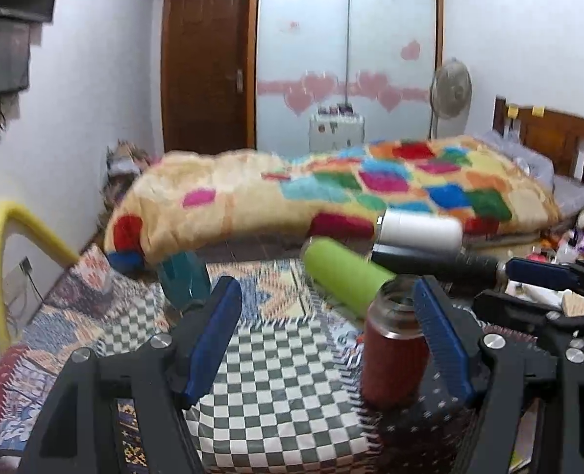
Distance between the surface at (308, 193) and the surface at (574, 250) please 75 cm
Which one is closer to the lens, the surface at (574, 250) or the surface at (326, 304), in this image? the surface at (326, 304)
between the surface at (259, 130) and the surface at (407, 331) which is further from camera the surface at (259, 130)
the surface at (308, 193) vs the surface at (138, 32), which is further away the surface at (138, 32)
